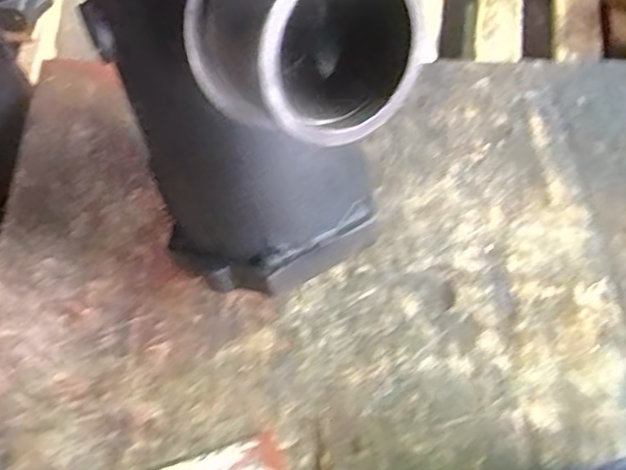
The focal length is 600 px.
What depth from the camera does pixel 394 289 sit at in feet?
1.83

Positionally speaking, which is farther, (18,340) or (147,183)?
(147,183)

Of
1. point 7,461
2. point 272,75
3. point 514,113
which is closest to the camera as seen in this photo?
point 272,75

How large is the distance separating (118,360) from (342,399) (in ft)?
0.64

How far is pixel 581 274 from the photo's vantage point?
56.5 cm

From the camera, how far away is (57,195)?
0.59 metres

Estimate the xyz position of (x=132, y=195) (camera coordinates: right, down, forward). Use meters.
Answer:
(-0.179, -0.039, 0.594)

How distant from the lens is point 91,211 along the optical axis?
0.58 m

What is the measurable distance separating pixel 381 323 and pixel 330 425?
0.335ft

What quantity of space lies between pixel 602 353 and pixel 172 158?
1.326 ft

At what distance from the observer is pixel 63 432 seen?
487 millimetres

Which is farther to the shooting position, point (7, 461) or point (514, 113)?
point (514, 113)

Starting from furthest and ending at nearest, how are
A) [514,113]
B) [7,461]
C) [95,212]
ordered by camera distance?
[514,113] > [95,212] > [7,461]

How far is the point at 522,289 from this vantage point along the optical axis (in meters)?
0.56

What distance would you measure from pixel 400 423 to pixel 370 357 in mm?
61

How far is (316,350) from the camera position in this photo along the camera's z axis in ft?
1.73

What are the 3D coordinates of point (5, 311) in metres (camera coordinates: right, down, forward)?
(-0.273, 0.068, 0.533)

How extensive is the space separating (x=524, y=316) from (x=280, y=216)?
255 millimetres

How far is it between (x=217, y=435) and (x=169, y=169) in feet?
0.72

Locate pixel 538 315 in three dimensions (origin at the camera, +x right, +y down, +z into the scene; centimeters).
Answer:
(20.5, 7.3, 54.8)

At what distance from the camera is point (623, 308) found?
55.0cm

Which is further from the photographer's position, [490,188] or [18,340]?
[490,188]

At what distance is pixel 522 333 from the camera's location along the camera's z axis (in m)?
0.54
